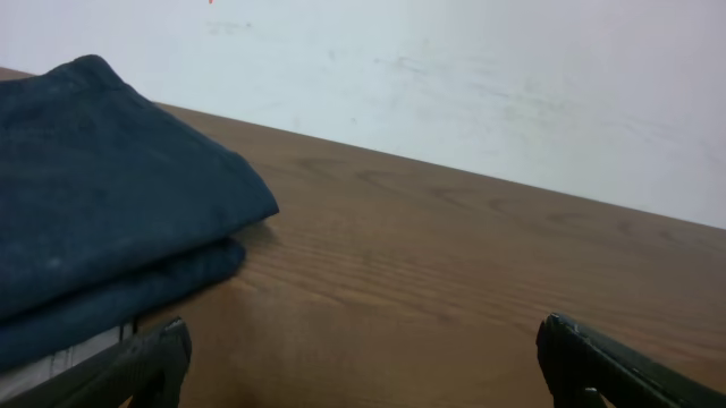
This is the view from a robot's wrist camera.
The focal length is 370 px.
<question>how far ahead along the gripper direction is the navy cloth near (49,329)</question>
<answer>7.8 centimetres along the approach axis.</answer>
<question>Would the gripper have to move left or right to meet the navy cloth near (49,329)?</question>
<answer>Left, no doubt.</answer>
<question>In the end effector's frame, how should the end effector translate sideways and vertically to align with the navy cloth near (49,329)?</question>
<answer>Go 17.3 centimetres left and 7.7 centimetres down.</answer>
